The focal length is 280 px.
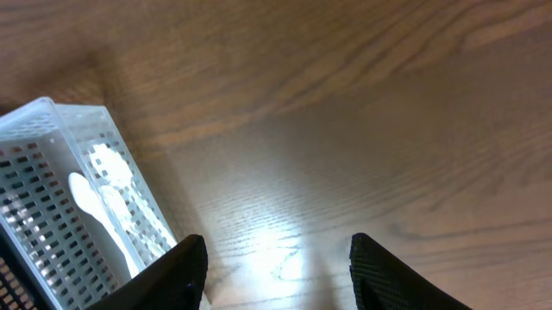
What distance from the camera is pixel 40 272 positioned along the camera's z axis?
0.308 m

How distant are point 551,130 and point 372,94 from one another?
0.694 feet

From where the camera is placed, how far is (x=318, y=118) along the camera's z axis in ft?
1.108

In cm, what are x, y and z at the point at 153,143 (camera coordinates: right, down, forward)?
(-15.4, -1.3, 35.8)

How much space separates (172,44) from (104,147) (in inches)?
5.66

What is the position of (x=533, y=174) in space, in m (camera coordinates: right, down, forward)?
(0.313, 0.025, 0.334)

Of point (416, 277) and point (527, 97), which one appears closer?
point (416, 277)

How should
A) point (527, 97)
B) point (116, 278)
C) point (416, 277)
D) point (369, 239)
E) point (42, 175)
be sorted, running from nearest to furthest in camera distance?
point (416, 277) < point (369, 239) < point (527, 97) < point (42, 175) < point (116, 278)

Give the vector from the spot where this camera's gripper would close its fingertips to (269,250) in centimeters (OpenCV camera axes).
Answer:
(-0.5, 9.6, 28.5)

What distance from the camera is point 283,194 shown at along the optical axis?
0.361m

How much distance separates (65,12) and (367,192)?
428mm

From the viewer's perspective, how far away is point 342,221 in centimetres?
36.4

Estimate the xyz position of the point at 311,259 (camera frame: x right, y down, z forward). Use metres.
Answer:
(0.052, 0.144, 0.379)

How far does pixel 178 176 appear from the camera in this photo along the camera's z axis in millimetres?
366

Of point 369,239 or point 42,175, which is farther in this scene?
point 42,175

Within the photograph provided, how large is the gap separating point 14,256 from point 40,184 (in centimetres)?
14.7

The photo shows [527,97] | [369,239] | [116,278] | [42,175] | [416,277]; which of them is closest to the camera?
[416,277]

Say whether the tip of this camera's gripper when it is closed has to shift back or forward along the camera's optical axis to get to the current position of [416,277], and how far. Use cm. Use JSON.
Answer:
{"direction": "back", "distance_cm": 3.2}

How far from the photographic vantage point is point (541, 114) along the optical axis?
0.319 metres

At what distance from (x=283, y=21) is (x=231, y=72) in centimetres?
8.3

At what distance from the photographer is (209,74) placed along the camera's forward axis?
33.5cm

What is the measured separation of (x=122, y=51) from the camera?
336 mm

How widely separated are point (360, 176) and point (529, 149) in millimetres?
199

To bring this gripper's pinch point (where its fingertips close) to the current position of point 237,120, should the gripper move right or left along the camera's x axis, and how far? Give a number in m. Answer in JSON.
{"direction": "left", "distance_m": 0.044}

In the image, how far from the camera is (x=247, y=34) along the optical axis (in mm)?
323

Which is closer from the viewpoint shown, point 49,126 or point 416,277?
point 416,277

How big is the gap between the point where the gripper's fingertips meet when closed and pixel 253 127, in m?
0.261
